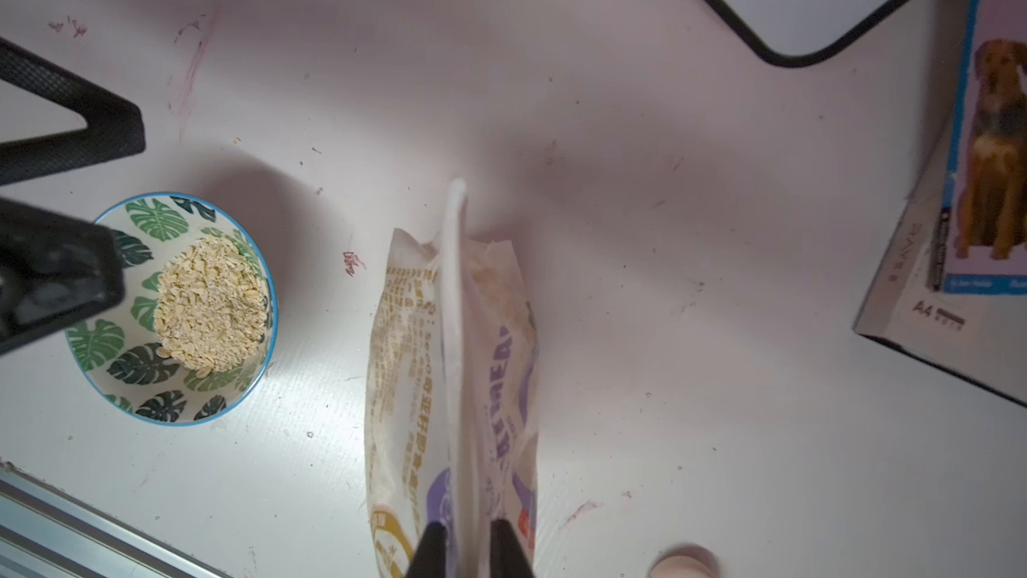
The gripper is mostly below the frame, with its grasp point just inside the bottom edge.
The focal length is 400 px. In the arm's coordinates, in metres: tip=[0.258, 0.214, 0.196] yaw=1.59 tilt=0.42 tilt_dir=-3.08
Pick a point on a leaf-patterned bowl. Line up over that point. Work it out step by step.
Leaf-patterned bowl: at (146, 363)
Going straight down, the gripper lands at: (465, 544)
Gap right in the image ≈ -0.202 m
Gap up in the image ≈ 0.014 m
Image right, in the arm's axes = (cos(yaw), sin(yaw)) = (cos(1.59), sin(1.59)) = (-0.019, 1.000)
Image up, in the arm's axes = (-sin(yaw), cos(yaw)) = (-1.000, -0.019)
Move = gap right · image right + gap up · image up = -0.202 · (-0.019, 1.000) + 0.014 · (-1.000, -0.019) = (-0.010, -0.202) m
Target = tip + move = (0.258, 0.214) + (-0.010, -0.202) = (0.248, 0.012) m
Distance to move = √((-0.010)² + (-0.202)²) = 0.202 m
Already lined up (within 0.02 m)? 0.202 ≥ 0.02, so no
